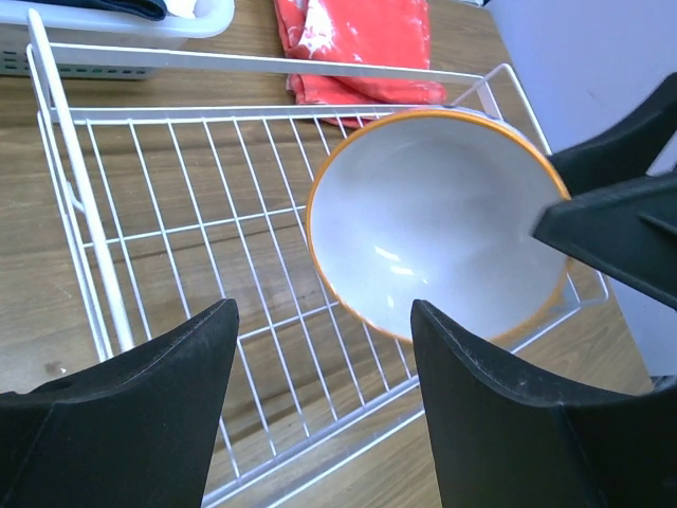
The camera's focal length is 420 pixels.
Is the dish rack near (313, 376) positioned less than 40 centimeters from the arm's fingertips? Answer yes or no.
yes

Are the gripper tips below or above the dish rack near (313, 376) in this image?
above

